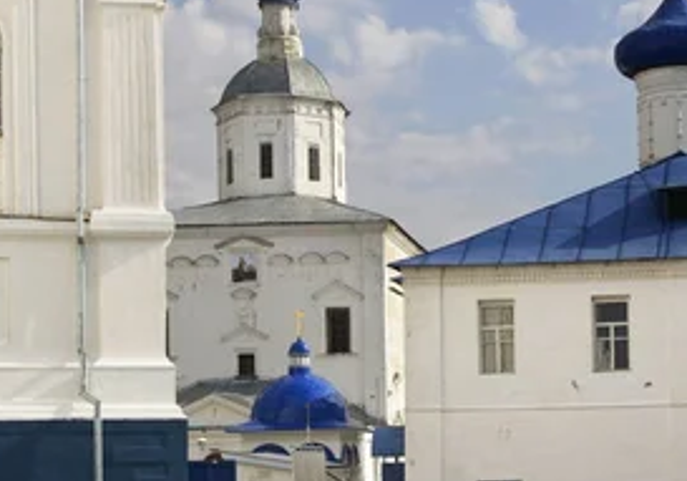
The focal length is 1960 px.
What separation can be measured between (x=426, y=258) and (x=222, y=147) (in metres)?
30.4

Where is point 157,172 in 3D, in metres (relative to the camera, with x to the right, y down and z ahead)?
(-1.57, -0.57, 16.61)

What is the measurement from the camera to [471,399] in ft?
98.5

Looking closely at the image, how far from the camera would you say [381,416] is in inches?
2231

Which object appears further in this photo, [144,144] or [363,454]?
[363,454]

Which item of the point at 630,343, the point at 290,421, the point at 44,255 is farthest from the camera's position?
the point at 290,421

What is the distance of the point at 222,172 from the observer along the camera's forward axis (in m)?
60.2

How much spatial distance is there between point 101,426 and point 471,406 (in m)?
14.4

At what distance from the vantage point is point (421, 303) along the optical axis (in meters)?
30.4

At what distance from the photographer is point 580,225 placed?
30.7 metres

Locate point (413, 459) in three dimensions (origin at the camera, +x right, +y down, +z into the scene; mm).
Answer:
(1075, 3323, 30011)

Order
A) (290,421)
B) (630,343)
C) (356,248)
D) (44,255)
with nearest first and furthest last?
(44,255) → (630,343) → (290,421) → (356,248)

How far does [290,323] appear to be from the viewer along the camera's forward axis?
57.3m

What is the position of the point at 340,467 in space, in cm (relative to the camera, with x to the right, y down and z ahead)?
(-4, 429, 3750)

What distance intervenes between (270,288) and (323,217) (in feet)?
8.41

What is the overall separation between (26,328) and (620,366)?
1491cm

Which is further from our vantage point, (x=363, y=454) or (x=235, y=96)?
(x=235, y=96)

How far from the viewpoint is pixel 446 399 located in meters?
30.1

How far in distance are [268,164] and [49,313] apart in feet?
141

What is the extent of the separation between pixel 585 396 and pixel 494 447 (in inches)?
62.2

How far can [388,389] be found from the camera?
57291 mm

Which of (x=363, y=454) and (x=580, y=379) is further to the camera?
(x=363, y=454)

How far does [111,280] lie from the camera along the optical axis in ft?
53.9
